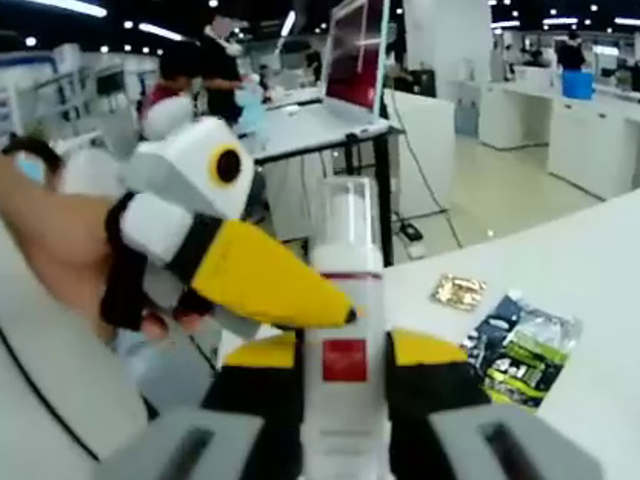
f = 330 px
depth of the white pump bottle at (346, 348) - 10 centimeters
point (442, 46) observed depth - 353 centimeters
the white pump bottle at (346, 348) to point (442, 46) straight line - 459 centimeters
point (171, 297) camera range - 14 centimeters
